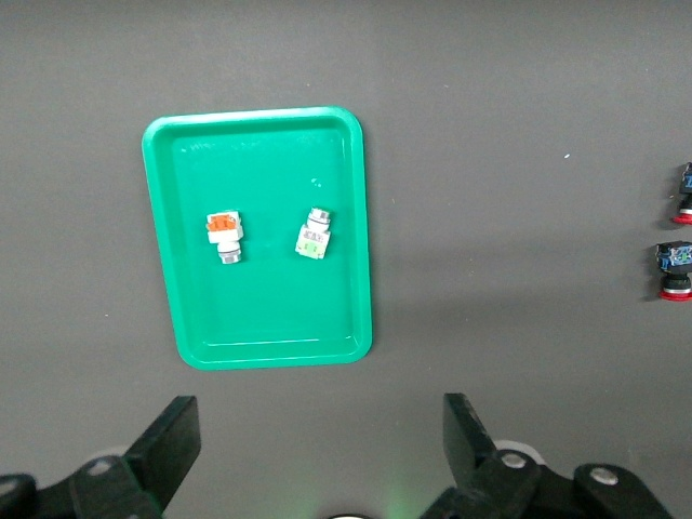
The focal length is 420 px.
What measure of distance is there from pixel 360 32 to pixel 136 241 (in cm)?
38.9

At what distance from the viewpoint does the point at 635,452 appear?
0.65 meters

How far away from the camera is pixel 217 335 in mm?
590

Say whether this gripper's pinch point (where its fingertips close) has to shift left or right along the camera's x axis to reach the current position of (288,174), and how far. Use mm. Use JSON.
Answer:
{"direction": "left", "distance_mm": 67}

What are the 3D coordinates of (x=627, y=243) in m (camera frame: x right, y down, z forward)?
(0.376, -0.027, 0.560)

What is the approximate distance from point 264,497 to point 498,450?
0.66 m

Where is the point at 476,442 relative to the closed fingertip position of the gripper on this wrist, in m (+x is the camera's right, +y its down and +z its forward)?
(0.046, -0.012, -0.047)

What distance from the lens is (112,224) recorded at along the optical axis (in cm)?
54.9

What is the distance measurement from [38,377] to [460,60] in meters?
0.72

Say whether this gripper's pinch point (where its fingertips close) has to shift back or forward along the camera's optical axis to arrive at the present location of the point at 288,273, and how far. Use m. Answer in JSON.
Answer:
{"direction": "forward", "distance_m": 0.403}

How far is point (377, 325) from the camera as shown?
58.9 cm

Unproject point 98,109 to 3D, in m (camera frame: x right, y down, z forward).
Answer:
(-0.309, -0.190, 0.512)

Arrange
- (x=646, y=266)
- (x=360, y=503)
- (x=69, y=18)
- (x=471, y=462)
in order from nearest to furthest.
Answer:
1. (x=471, y=462)
2. (x=69, y=18)
3. (x=646, y=266)
4. (x=360, y=503)

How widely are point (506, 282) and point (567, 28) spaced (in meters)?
0.32

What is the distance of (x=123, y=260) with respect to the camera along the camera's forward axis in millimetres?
562

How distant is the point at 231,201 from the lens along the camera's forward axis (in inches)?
21.34

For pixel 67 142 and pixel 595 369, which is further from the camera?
pixel 595 369

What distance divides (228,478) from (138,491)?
0.65m

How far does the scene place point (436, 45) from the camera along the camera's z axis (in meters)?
0.50

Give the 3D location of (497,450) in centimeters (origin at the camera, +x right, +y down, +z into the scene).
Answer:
(4.1, 5.2, 11.6)

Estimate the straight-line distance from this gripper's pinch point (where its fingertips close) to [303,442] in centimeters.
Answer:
52.2

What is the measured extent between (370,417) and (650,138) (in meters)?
0.53

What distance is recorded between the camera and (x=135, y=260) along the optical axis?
56.2cm

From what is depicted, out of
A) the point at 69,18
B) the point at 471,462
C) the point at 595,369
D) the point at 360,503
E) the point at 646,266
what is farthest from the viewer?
the point at 360,503

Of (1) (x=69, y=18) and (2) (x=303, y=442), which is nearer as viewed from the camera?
(1) (x=69, y=18)

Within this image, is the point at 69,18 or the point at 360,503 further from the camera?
the point at 360,503

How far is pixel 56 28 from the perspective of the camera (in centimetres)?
48.9
